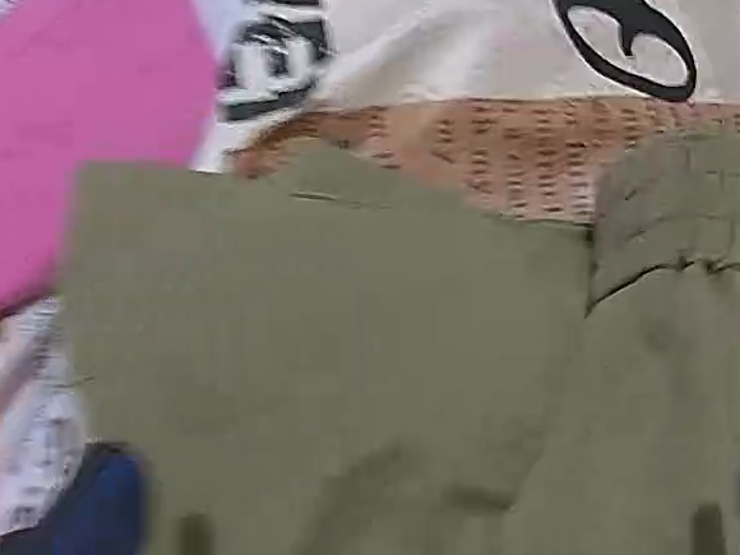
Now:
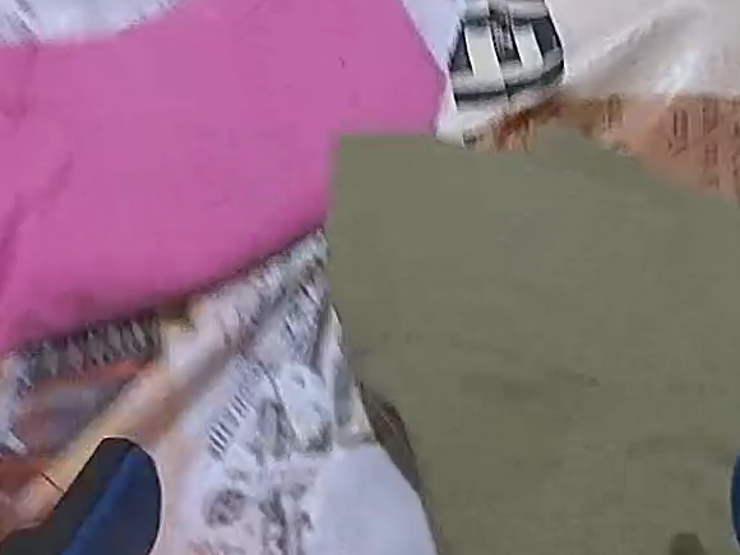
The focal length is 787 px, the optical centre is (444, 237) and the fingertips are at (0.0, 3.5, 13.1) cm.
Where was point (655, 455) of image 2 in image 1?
[389, 480]
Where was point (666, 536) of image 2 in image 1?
out of view
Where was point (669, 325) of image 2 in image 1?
[396, 349]
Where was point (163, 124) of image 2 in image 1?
out of view
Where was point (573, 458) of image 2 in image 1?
[295, 482]
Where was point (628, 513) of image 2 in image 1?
[359, 537]
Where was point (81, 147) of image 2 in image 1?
out of view
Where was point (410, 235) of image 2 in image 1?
[141, 263]
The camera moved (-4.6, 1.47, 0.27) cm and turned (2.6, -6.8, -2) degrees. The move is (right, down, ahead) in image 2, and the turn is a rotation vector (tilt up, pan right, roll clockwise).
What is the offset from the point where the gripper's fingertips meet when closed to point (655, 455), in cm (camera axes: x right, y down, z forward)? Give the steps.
Same point in image 1: (389, 480)
Lens distortion: too large to triangulate
Depth by eye ≈ 15.8 cm
Right of the camera ≈ 4.5 cm
Down from the camera ≈ 4.6 cm
Offset = (right, down, depth) - fingertips = (4.5, 4.6, 15.8) - (0.0, 3.5, 13.1) = (4.5, 1.1, 2.7) cm
Between the fingers? no
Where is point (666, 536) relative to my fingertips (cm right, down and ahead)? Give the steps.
Same point in image 1: out of view, so can't triangulate
Depth by eye ≈ 14.4 cm
Right of the camera ≈ 4.4 cm
Down from the camera ≈ 5.9 cm
Offset = (right, down, depth) - fingertips = (4.4, 5.9, 14.4) - (0.0, 3.5, 13.1) = (4.4, 2.4, 1.3) cm
Between the fingers? no
